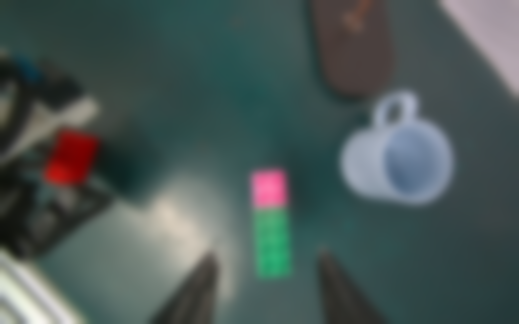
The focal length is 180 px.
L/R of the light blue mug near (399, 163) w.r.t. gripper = right
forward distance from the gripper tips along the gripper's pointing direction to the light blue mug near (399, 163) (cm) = 19.8
